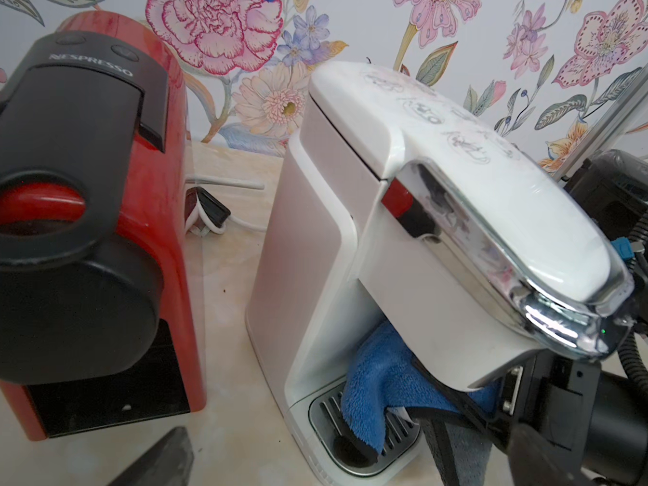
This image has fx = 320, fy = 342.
(1) Say whether the blue cloth @ x=387, y=382 is less than 2.6 in from the pincer tips.
Solution: no
(2) What is the lateral distance, with direction, from the gripper tips to the drip tray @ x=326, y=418? Reply in plain English.
Solution: For the drip tray: 0.8 in to the left.
(3) How far ahead of your fingertips is the drip tray, counting only the way the gripper faces? Reply in plain English.
Solution: Looks like 4.7 in.
